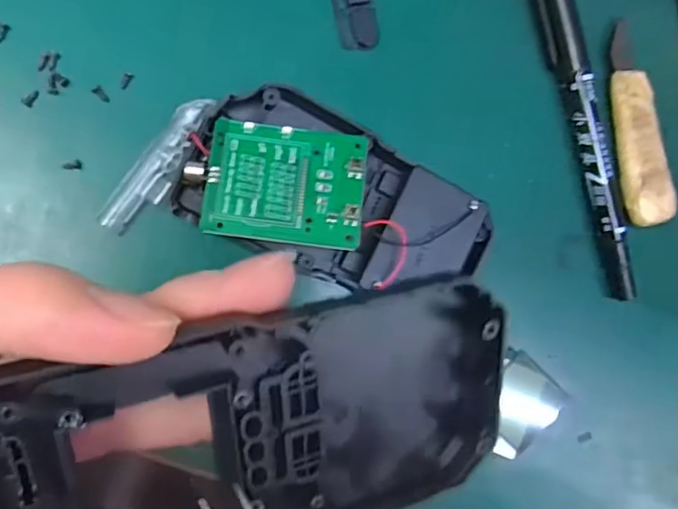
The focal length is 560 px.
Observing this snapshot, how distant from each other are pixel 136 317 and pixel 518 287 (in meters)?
0.19

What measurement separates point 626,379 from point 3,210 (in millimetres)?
263

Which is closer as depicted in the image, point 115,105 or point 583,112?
point 115,105

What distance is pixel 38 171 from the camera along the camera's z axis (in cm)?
19.5

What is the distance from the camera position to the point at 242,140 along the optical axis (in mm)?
206

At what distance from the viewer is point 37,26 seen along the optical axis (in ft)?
0.65

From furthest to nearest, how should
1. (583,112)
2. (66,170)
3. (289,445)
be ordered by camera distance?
(583,112) → (66,170) → (289,445)

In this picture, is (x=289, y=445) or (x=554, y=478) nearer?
(x=289, y=445)

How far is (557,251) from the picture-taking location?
248mm

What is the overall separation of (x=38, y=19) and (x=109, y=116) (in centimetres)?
4.1

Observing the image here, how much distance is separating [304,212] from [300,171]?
0.02m

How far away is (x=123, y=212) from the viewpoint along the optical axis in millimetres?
198

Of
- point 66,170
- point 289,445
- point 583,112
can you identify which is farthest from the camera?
point 583,112

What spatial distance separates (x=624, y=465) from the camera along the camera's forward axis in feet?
0.84

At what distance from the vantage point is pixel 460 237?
0.732 feet

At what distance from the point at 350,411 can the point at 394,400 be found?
13mm

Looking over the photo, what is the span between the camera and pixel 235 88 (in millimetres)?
220

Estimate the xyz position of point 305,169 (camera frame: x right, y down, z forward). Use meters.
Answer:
(-0.013, -0.030, 0.206)

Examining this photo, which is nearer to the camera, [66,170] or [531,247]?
[66,170]

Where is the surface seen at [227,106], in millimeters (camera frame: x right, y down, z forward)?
(-41, -53, 206)

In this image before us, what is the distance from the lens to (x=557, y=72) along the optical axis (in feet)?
0.81

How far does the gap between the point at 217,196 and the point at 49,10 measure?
9.1 cm

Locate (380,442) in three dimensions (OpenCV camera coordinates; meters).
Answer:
(0.010, 0.046, 0.135)
